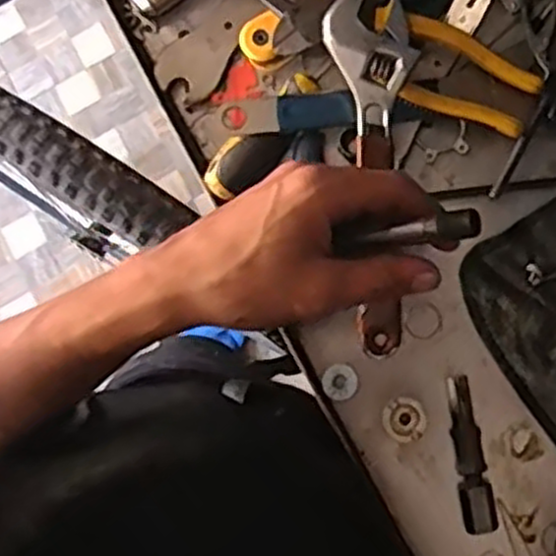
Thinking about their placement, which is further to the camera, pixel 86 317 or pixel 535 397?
pixel 535 397

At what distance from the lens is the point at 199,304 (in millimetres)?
374

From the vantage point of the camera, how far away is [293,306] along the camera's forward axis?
1.220ft

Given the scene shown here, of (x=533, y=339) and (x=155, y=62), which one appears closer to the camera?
(x=533, y=339)

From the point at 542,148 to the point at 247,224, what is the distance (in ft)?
0.851

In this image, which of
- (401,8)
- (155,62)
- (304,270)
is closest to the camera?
(304,270)

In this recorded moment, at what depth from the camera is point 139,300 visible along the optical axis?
0.377 meters

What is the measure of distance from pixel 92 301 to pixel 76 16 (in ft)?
4.269

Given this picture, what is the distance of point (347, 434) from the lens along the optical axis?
0.532m

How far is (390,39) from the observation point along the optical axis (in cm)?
48.1

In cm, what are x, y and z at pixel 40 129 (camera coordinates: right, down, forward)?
(-23.1, -14.9, 78.5)

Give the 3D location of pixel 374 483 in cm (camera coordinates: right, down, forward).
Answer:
(6.6, 13.4, 52.8)

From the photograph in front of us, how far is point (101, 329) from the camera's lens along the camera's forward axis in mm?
380

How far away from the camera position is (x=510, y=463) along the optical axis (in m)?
0.512

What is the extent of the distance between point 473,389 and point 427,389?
1.23 inches

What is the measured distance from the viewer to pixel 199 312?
375mm

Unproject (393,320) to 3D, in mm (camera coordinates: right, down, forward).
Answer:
(79, 28, 524)

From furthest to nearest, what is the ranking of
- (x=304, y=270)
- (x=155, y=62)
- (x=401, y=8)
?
1. (x=155, y=62)
2. (x=401, y=8)
3. (x=304, y=270)

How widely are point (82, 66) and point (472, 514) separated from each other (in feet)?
4.038

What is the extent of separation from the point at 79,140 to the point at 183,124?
25.0 centimetres

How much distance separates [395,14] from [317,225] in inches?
7.99

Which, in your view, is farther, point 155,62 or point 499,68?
point 155,62

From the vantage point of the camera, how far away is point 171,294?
0.374 metres
